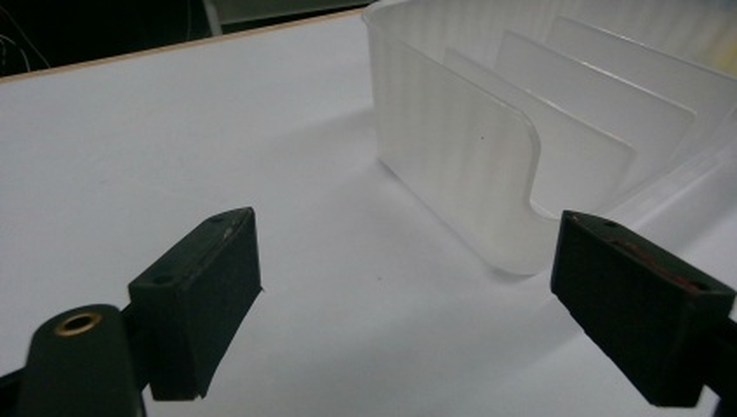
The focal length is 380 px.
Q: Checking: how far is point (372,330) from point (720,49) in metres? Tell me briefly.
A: Estimated: 0.283 meters.
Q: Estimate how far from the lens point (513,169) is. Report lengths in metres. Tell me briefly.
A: The camera is 0.144 meters from point (513,169).
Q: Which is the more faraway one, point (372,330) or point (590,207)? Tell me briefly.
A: I'd go with point (590,207).
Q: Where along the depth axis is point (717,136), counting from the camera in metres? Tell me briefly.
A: Close to 0.229 meters.
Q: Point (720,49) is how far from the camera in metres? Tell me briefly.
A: About 0.242 meters.
